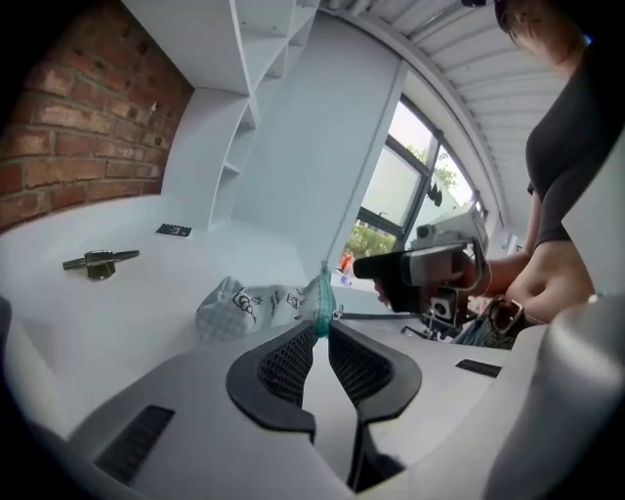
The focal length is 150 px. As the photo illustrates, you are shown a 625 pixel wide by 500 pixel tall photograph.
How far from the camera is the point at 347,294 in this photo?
1.384 meters

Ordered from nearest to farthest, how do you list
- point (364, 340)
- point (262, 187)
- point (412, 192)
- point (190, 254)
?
1. point (364, 340)
2. point (190, 254)
3. point (262, 187)
4. point (412, 192)

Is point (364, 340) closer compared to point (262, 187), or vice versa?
point (364, 340)

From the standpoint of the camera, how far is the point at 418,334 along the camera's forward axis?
1475mm

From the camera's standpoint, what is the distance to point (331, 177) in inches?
37.18

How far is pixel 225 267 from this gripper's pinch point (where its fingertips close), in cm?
31.6

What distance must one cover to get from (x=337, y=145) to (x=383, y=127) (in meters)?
0.477

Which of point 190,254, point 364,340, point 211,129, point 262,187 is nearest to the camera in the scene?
point 364,340

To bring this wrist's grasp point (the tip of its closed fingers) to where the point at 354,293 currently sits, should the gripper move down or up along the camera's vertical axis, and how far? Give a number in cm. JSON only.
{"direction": "down", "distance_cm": 38.6}

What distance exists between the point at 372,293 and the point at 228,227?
57.75 inches

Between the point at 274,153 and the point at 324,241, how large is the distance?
0.686 metres

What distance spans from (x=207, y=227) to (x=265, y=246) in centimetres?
23.0

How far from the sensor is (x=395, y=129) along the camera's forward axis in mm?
1217

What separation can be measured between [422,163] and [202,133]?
2.062m

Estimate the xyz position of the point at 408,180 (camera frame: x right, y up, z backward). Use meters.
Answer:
(1.077, 0.814, -1.490)

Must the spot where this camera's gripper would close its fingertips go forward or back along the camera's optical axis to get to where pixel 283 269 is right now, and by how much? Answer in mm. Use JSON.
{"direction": "forward", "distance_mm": 333}

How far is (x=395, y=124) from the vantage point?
1.196 metres

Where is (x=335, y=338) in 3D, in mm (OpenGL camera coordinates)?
(13, -61, -92)

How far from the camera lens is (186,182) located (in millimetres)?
392

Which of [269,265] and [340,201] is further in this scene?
[340,201]

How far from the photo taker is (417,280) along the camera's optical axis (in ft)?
0.366

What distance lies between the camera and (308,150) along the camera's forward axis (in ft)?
2.676

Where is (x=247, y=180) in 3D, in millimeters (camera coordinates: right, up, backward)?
(-391, 390, -746)

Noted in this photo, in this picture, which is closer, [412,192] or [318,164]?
[318,164]

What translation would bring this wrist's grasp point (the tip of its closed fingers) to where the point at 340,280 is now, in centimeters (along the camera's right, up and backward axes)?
(21.8, -25.4, -130.1)

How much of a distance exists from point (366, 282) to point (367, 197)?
943 mm

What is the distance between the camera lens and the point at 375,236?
1632 millimetres
